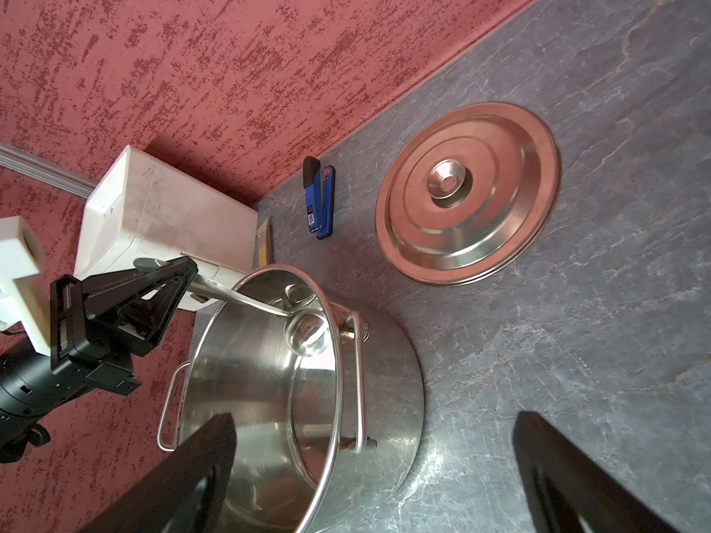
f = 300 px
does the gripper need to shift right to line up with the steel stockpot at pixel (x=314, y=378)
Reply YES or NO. NO
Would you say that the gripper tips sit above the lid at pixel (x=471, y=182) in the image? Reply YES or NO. NO
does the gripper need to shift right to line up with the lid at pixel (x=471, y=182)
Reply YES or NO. YES
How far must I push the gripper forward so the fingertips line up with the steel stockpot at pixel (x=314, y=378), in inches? 11.0 inches
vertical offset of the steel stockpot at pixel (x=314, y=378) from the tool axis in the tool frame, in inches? down: 10.9 inches
